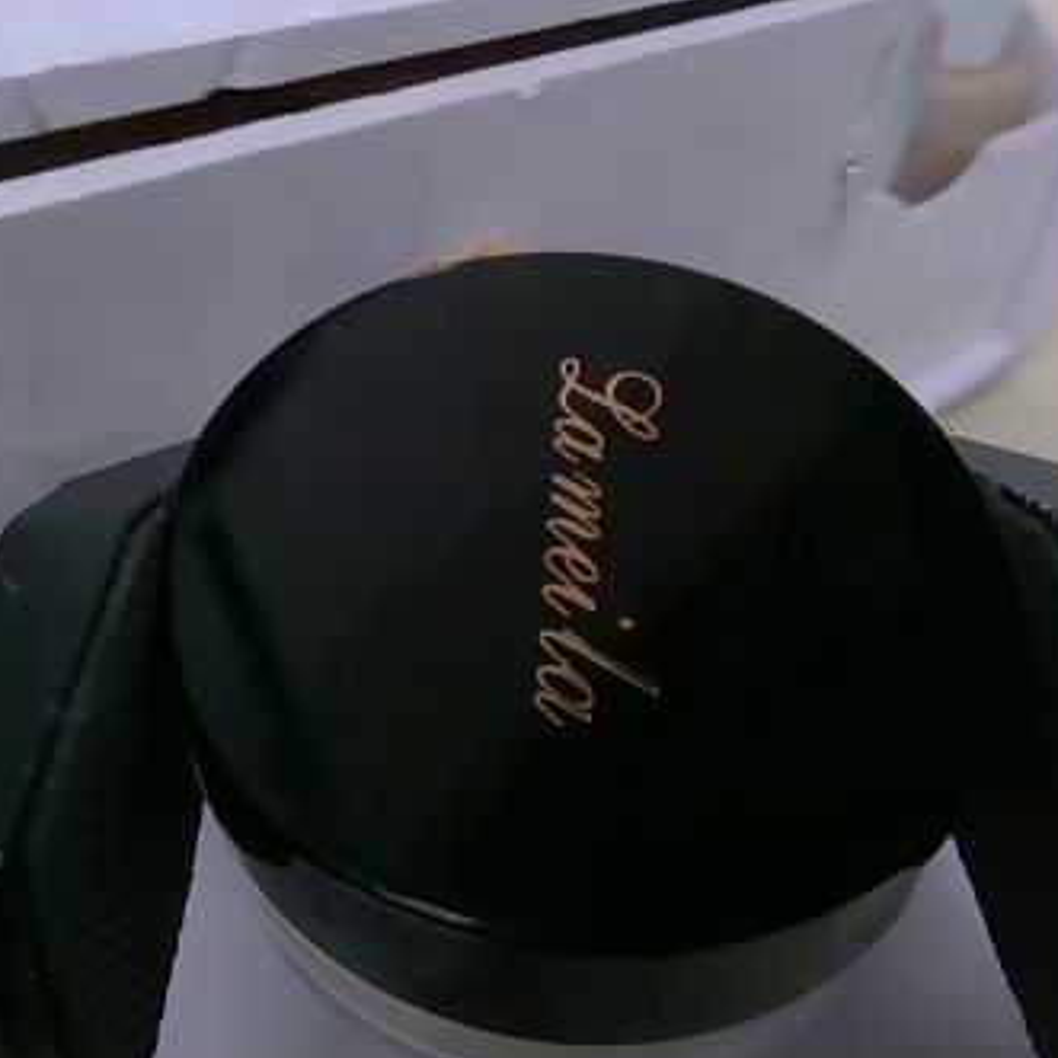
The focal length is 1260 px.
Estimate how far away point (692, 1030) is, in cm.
6.9
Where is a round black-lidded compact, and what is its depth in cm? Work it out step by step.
Pixel: (589, 602)
Edges: (197, 726), (1003, 569)
Size in pixels = sqrt((1003 - 197)**2 + (726 - 569)**2) = 821 px
Real size ~ 4.8 cm
Distance from the camera = focal length * real size / size in pixels = 1260 * 4.8 / 821 = 7.4 cm
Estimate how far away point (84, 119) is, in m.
0.11
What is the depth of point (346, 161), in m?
0.12
